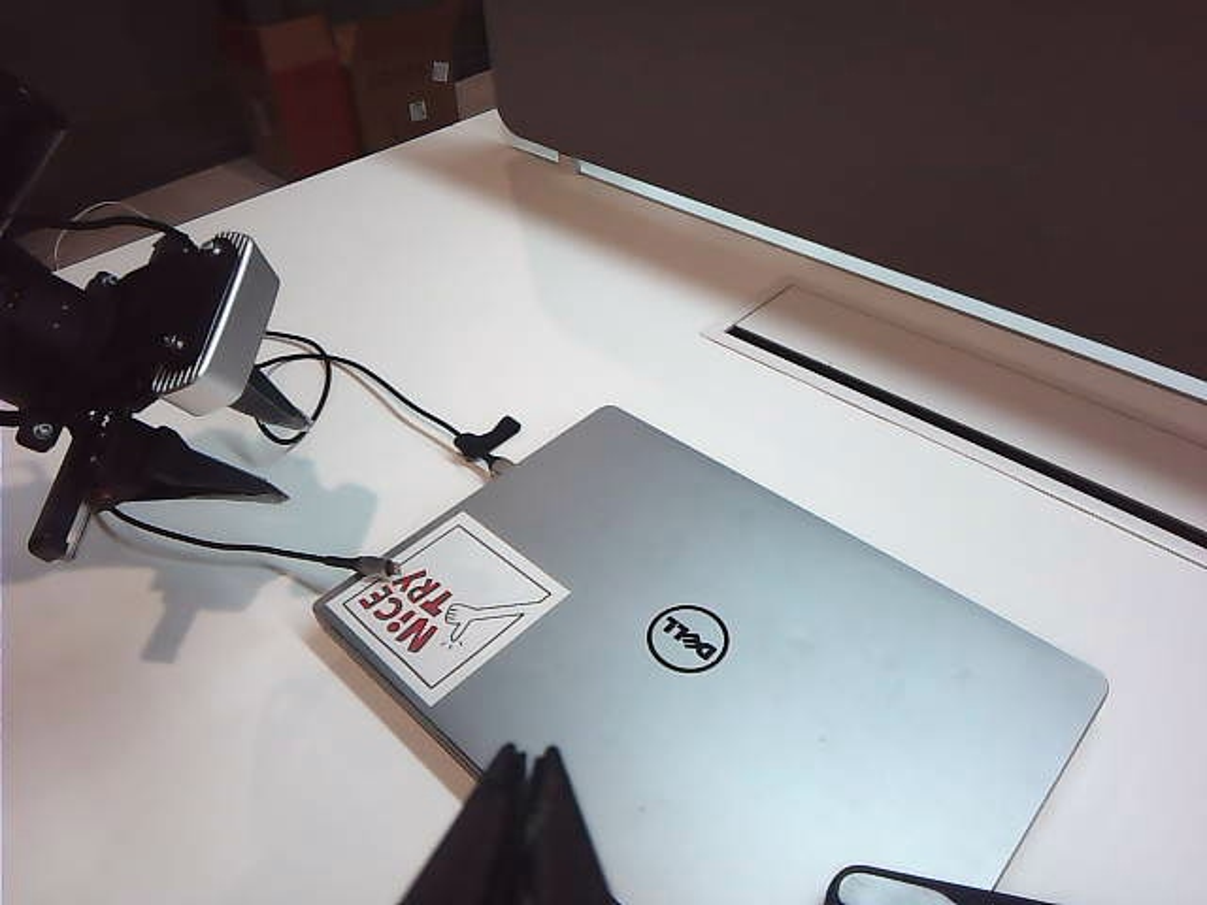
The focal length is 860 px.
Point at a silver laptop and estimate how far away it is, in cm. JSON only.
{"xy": [774, 707], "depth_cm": 39.4}
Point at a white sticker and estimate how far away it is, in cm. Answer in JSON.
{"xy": [466, 594], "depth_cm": 44.9}
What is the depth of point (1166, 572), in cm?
47.7
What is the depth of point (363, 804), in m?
0.384
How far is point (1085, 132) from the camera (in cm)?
53.4
